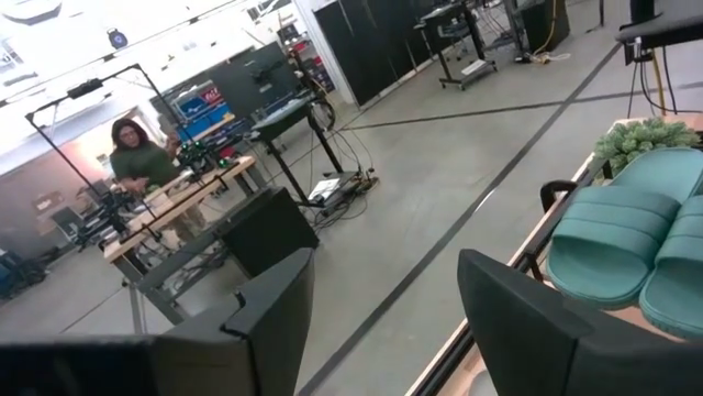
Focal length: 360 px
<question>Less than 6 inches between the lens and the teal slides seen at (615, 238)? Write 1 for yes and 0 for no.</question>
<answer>0</answer>
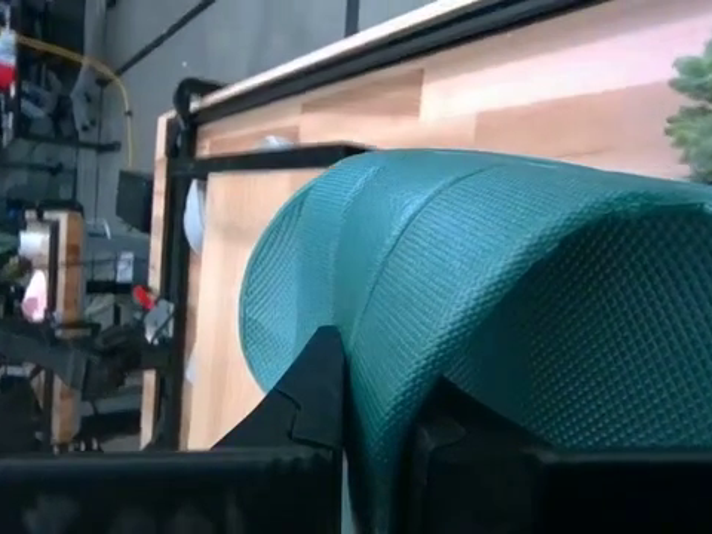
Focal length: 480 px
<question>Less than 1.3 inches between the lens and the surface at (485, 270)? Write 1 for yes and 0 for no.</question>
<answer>0</answer>
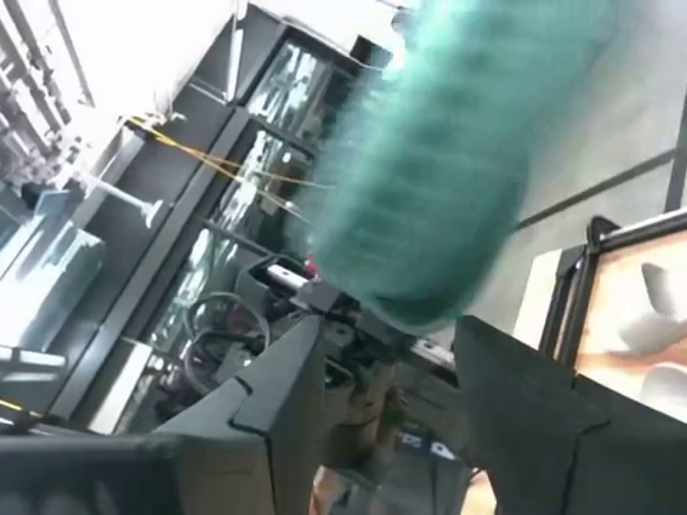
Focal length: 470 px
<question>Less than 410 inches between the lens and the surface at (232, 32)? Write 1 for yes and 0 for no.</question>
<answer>1</answer>
